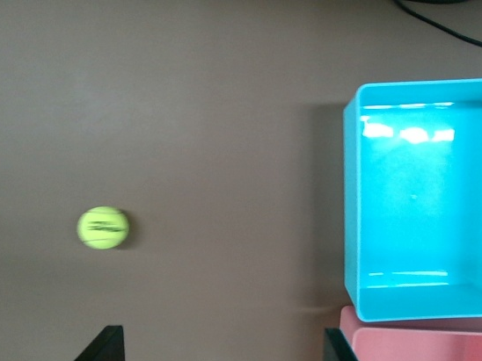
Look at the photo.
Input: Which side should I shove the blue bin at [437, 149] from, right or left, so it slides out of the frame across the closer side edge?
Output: left
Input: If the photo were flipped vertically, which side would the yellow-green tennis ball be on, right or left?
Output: left
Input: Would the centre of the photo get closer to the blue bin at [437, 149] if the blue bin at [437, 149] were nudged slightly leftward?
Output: yes
